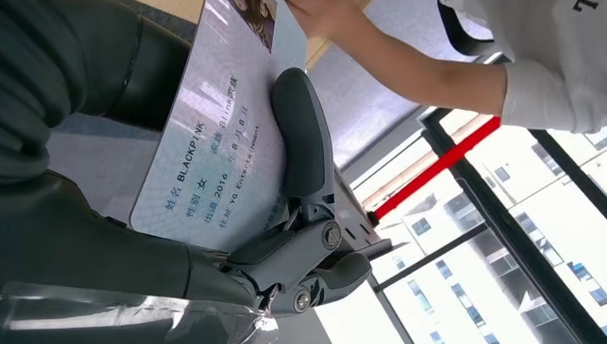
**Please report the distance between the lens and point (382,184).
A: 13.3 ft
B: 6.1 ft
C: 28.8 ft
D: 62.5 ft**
A: 13.3 ft

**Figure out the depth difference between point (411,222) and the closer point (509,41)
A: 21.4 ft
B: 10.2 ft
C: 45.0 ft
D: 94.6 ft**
B: 10.2 ft

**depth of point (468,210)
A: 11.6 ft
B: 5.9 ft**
A: 11.6 ft

